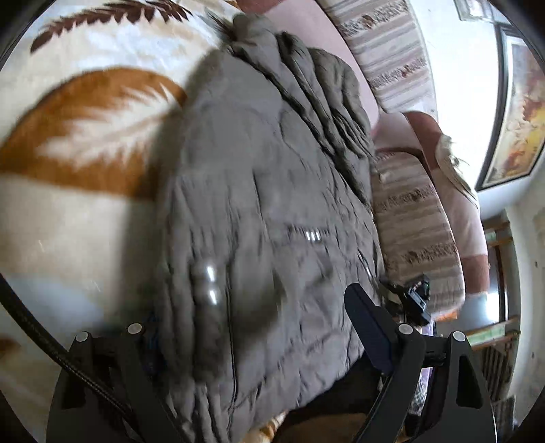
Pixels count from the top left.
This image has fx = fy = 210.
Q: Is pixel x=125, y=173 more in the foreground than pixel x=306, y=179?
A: yes
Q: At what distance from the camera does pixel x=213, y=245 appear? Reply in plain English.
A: It's 94 millimeters away.
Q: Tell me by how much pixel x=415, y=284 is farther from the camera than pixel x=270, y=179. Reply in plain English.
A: 253 millimeters.
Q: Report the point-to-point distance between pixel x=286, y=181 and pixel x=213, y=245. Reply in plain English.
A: Looks like 102 millimeters.
